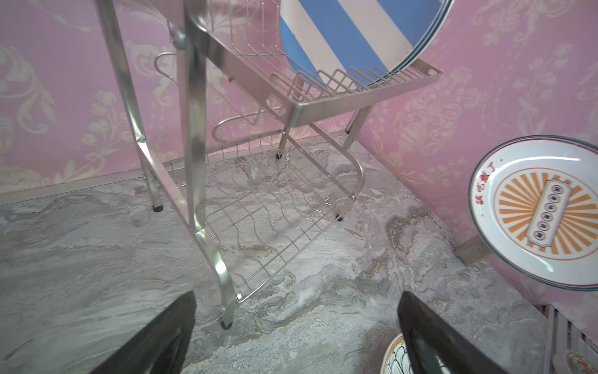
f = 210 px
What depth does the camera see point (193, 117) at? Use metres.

0.136 m

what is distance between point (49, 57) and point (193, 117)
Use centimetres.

31.5 cm

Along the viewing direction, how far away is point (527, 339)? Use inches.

17.4 in

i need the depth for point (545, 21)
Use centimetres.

44.8 cm

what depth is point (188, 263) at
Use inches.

13.5 in

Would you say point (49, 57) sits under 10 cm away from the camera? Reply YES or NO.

NO

